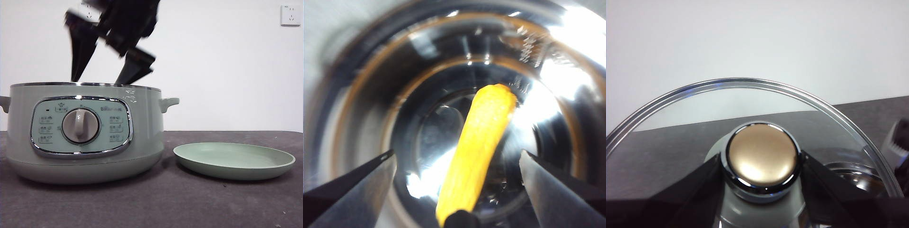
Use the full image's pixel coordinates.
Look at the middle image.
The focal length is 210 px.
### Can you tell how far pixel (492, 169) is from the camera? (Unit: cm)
21.3 cm

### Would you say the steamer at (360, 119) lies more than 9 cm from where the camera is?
yes

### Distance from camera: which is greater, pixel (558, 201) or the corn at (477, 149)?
the corn at (477, 149)

